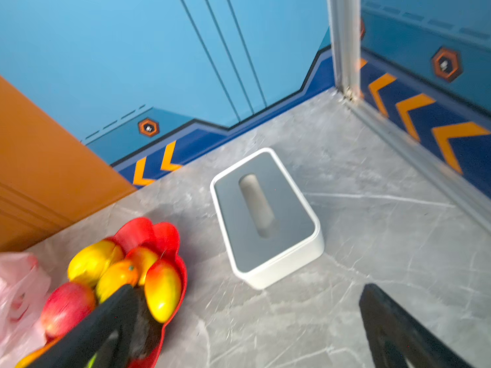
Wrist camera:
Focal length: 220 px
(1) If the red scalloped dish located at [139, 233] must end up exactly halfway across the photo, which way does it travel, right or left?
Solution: right
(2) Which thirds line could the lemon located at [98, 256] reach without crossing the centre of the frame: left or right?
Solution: left
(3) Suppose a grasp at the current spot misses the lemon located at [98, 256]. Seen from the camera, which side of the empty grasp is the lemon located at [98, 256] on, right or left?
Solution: left
